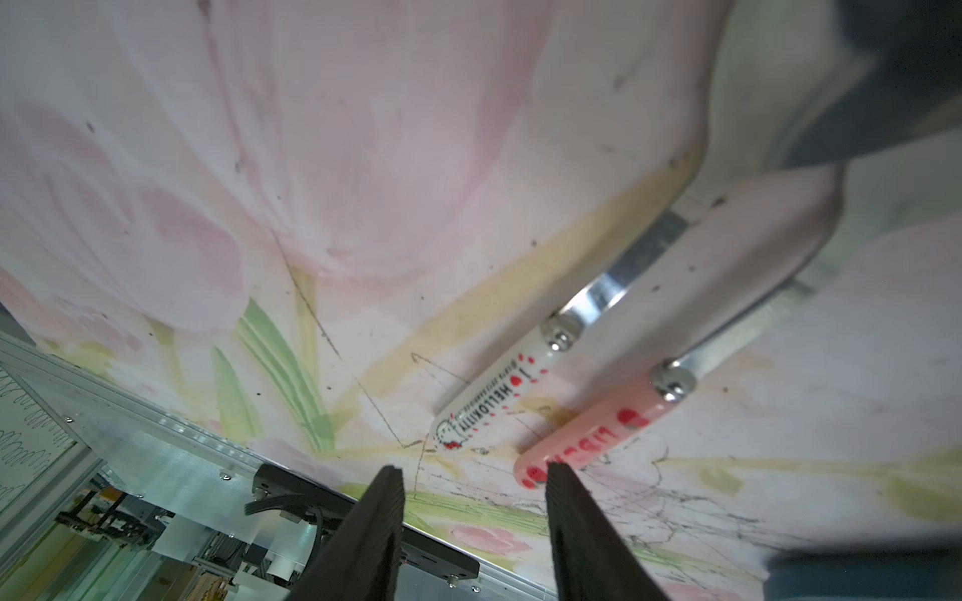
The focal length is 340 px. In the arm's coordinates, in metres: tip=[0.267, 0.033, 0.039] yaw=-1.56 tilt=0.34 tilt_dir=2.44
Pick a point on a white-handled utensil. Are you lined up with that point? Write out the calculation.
White-handled utensil: pixel (490, 412)
Going straight down, the gripper lands at: (489, 421)
Gap right in the picture ~ 0.000 m
Gap up in the picture ~ 0.005 m
Picture right, in the arm's axes = (cos(yaw), sin(yaw)) = (cos(-1.56), sin(-1.56)) = (0.011, -1.000)
Picture up, in the arm's axes = (-sin(yaw), cos(yaw)) = (1.000, 0.011)
Move = gap right * picture right + gap up * picture up = 0.000 * (0.011, -1.000) + 0.005 * (1.000, 0.011) = (0.005, 0.000) m
Goal = tip + move = (0.267, 0.033) + (0.005, 0.000) = (0.272, 0.033) m
Length of the move = sqrt(0.005**2 + 0.000**2) = 0.005 m
Lined up (within 0.02 m)? 0.005 < 0.02, so yes
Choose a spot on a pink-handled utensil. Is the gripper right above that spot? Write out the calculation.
Pink-handled utensil: pixel (597, 437)
Going straight down, the gripper lands at: (489, 421)
Gap right in the picture ~ 0.032 m
Gap up in the picture ~ 0.008 m (as if seen from straight overhead; perspective puts the point's pixel below the landing spot)
Picture right, in the arm's axes = (cos(yaw), sin(yaw)) = (cos(-1.56), sin(-1.56)) = (0.011, -1.000)
Picture up, in the arm's axes = (-sin(yaw), cos(yaw)) = (1.000, 0.011)
Move = gap right * picture right + gap up * picture up = 0.032 * (0.011, -1.000) + 0.008 * (1.000, 0.011) = (0.008, -0.032) m
Goal = tip + move = (0.267, 0.033) + (0.008, -0.032) = (0.275, 0.001) m
Length of the move = sqrt(0.008**2 + (-0.032)**2) = 0.033 m
Lined up (within 0.02 m)? 0.033 >= 0.02, so no
